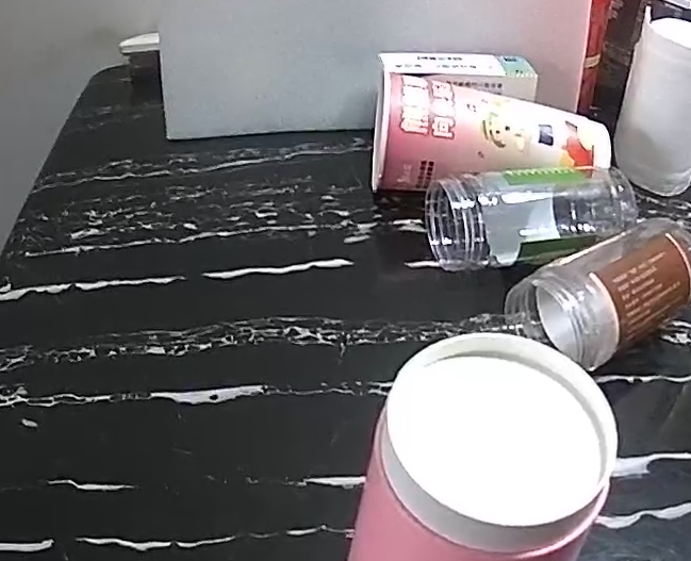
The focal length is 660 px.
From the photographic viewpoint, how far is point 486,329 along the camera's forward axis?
36.8 cm

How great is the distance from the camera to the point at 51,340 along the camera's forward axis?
0.362 m

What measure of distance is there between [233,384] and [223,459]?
0.154 feet

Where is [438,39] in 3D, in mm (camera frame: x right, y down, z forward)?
(76, -196, 501)

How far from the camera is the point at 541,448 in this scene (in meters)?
0.149

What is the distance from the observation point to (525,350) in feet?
0.564

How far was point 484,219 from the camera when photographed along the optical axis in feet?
1.217

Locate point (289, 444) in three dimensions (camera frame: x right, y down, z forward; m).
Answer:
(-0.027, 0.079, 0.308)

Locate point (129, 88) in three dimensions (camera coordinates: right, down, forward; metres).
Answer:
(-0.217, -0.205, 0.634)

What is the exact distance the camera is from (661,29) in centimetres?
42.6

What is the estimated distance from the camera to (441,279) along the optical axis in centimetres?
40.0

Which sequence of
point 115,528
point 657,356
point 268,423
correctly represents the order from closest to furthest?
point 115,528, point 268,423, point 657,356

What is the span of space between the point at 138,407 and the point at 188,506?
6.8 centimetres

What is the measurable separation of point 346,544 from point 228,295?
17.6 cm

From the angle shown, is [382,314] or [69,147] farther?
[69,147]

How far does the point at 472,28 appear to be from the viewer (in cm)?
49.3

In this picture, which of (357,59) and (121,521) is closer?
(121,521)

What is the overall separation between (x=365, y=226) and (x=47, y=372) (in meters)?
0.225

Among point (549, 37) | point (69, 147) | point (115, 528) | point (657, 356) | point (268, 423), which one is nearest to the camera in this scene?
point (115, 528)

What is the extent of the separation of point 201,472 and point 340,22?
1.190ft

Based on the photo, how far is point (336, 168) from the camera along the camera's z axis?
0.496 metres

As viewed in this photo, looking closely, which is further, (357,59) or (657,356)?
(357,59)

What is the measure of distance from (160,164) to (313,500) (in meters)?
0.327
